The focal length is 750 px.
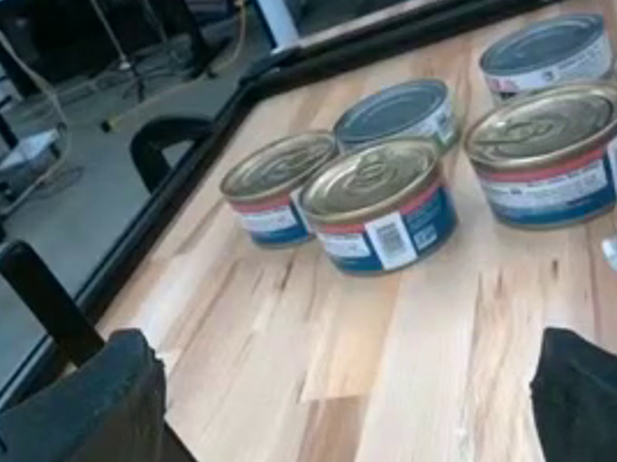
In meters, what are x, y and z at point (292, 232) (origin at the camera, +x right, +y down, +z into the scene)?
(-0.010, 0.001, 0.448)

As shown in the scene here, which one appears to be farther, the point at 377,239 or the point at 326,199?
the point at 326,199

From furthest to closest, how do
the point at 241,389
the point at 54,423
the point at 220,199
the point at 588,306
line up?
the point at 220,199
the point at 241,389
the point at 588,306
the point at 54,423

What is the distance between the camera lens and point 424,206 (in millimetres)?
388

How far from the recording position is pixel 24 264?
5.51 inches

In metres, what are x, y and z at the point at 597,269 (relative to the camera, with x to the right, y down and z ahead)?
(0.114, 0.015, 0.300)

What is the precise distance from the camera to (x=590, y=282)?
29.5 centimetres

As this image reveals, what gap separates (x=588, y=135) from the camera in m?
0.36

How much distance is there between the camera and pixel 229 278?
1.359ft

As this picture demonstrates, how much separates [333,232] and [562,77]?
16.9 centimetres

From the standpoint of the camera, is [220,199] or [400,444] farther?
[220,199]

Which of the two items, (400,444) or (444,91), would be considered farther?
(444,91)

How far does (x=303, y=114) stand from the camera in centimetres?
68.5

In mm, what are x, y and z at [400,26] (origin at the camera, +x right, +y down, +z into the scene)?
(90, -200, 740)

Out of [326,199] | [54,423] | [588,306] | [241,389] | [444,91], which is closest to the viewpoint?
[54,423]

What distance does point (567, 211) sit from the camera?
1.212 ft

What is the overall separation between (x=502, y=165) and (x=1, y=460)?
33.5cm

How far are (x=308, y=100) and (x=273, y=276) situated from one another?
1.109ft

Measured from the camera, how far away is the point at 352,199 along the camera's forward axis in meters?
0.42

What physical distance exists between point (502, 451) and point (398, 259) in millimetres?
148

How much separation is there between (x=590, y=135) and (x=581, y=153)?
0.01 meters

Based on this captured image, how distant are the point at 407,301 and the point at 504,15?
1.461 feet

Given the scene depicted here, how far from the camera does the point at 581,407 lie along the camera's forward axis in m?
0.09
